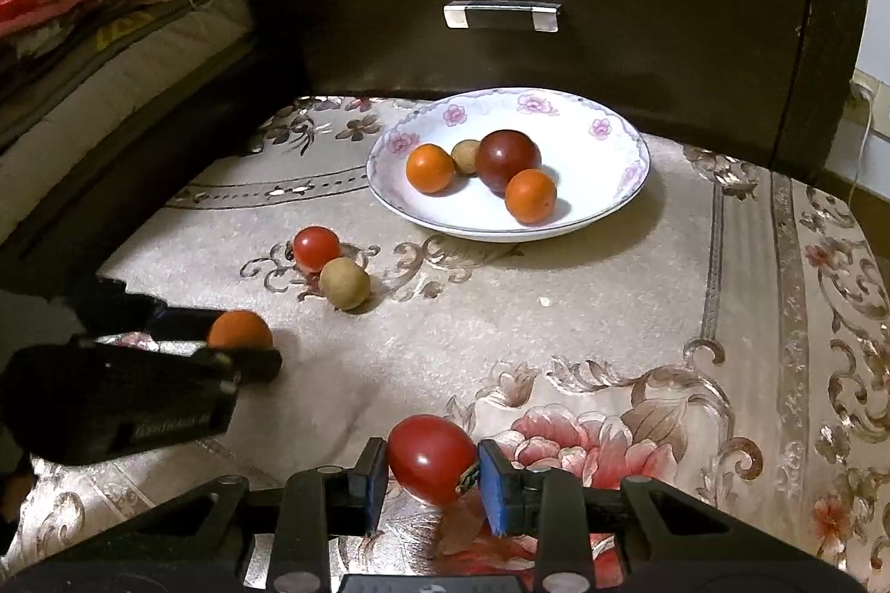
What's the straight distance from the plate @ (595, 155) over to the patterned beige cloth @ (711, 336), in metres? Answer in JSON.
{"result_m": 0.153}
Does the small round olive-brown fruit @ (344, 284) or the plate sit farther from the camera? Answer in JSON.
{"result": "plate"}
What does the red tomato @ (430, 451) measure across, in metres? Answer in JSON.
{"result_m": 0.025}
